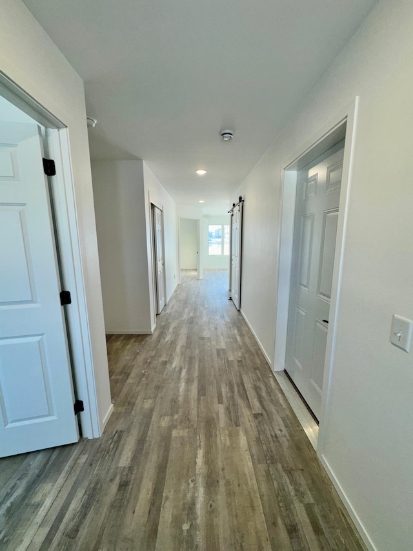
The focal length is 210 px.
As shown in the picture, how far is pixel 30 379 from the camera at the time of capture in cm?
136

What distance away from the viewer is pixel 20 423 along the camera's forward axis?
4.57 feet

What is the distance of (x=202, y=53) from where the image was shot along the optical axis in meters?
1.19

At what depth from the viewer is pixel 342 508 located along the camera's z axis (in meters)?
1.14

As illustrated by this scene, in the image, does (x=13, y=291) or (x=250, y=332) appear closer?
(x=13, y=291)

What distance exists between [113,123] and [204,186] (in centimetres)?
257

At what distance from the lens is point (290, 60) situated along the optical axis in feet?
4.04

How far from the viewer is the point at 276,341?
7.44 ft

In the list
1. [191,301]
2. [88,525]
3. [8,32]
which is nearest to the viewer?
[8,32]

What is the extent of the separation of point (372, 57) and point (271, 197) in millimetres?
1408

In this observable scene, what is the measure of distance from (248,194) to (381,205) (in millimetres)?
2789

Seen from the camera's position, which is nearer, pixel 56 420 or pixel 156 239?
pixel 56 420

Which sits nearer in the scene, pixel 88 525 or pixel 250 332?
pixel 88 525

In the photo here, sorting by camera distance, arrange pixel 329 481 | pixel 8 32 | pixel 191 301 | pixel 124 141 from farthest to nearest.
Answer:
pixel 191 301 > pixel 124 141 > pixel 329 481 > pixel 8 32

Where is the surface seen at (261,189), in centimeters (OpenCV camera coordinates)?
(71, -111, 276)

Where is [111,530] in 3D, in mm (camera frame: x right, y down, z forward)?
(-470, 1254, 1053)

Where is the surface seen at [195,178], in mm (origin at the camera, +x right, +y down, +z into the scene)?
(-197, -1686, 3717)

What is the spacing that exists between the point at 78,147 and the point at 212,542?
2.28 metres

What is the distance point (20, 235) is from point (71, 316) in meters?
0.55

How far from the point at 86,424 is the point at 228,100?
8.45 feet

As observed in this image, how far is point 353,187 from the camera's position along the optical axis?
108 cm

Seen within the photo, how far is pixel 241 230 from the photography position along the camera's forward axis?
4.11 meters

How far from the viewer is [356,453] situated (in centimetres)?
107
